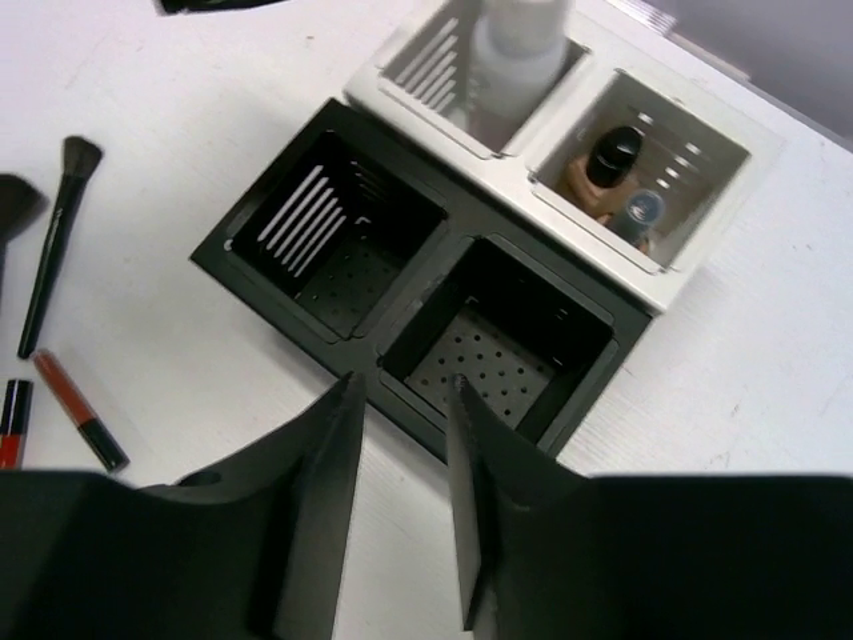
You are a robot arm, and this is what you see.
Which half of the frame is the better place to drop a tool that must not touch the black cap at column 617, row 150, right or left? left
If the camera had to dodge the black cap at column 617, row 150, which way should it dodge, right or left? left
